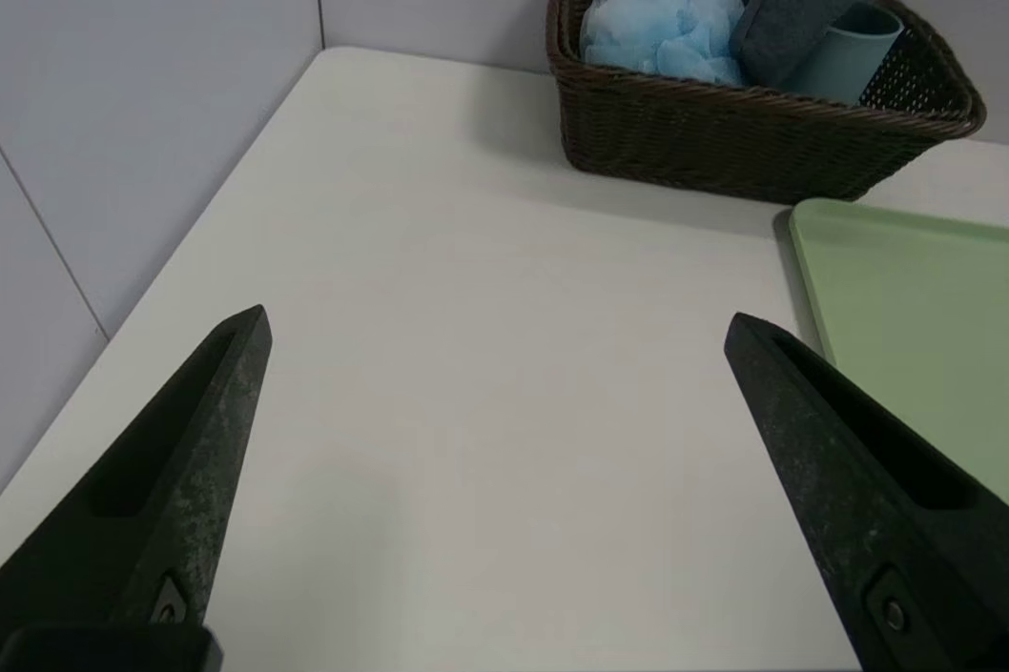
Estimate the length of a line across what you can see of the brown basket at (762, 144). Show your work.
Physical span ≈ 27.3 cm
Edge pixels: (560, 101), (981, 101)
Span in the image = 981 - 560 = 421 px
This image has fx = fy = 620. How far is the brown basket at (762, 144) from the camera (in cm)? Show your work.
Depth = focal length · physical span / span in the image = 620 · 27.3 / 421 = 40.2 cm
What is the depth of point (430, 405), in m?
0.342
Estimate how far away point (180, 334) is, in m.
0.366
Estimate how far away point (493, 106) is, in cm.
56.0
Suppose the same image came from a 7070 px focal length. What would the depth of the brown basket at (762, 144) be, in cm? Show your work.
Depth = focal length · physical span / span in the image = 7070 · 27.3 / 421 = 458.5 cm
